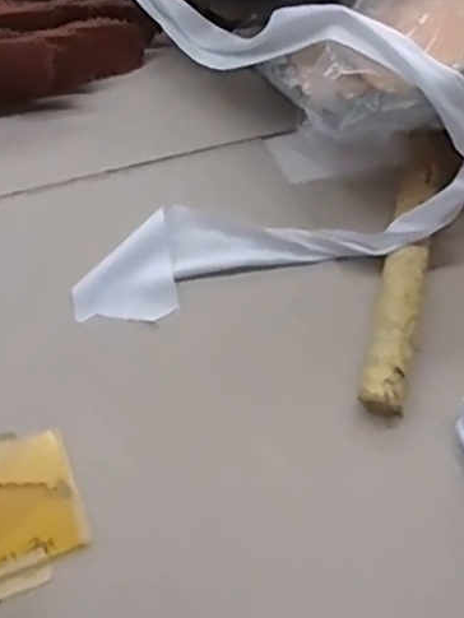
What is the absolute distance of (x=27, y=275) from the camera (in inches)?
20.68

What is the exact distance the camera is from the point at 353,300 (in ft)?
1.731

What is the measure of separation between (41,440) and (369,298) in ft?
0.732

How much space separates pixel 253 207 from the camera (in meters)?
0.565

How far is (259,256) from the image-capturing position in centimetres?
53.7

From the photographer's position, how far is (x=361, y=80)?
1.582 feet

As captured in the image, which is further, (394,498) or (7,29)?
(7,29)

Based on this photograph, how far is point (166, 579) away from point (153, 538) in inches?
0.83

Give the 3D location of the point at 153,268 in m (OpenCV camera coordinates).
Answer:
(-0.052, -0.028, 0.524)

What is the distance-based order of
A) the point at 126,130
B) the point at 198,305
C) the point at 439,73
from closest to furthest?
the point at 439,73, the point at 198,305, the point at 126,130

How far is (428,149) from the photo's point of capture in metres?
0.566

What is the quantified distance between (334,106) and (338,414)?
0.620ft

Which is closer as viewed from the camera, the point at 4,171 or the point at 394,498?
the point at 394,498

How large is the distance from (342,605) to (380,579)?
2.5 cm

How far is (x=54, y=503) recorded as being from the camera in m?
0.458

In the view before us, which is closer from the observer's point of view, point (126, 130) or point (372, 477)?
point (372, 477)

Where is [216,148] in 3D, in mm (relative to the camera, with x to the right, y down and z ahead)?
(-12, -120, 581)

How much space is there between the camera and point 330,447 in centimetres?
49.3

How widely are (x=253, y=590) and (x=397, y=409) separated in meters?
0.128

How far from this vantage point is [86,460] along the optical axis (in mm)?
475

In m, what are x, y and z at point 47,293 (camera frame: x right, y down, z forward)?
(-0.123, -0.011, 0.521)

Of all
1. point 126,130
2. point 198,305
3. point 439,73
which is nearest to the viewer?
point 439,73

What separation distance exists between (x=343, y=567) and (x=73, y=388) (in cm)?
18.1
